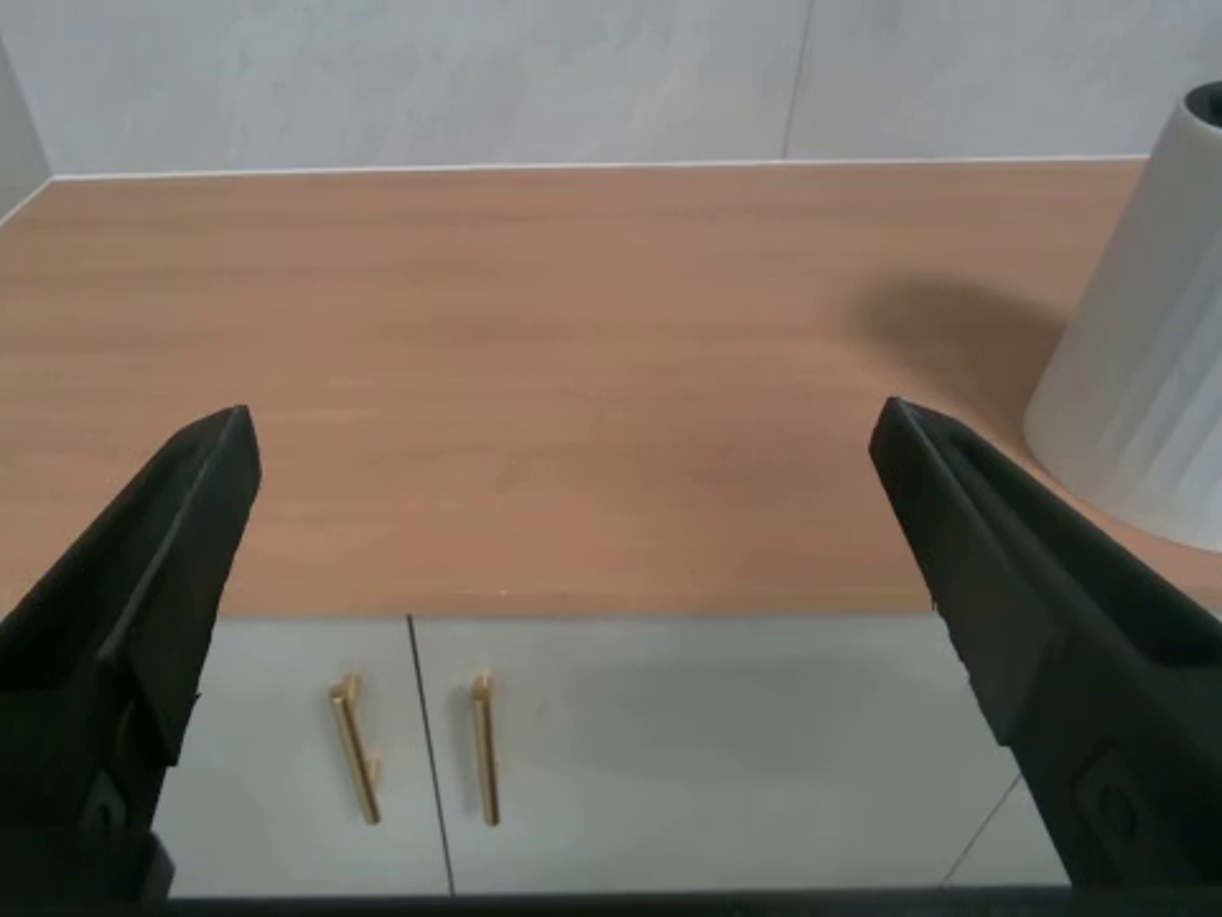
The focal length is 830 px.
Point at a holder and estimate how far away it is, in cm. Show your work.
Location: (1200, 332)
Endpoints: (1174, 110), (1174, 541)
Apparent size = 541 - 110 = 431 px
True size ≈ 22.4 cm
Distance from the camera = focal length × true size / apparent size = 830 × 22.4 / 431 = 43.1 cm
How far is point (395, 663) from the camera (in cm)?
48.4
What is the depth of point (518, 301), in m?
0.671
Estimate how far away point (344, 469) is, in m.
0.504
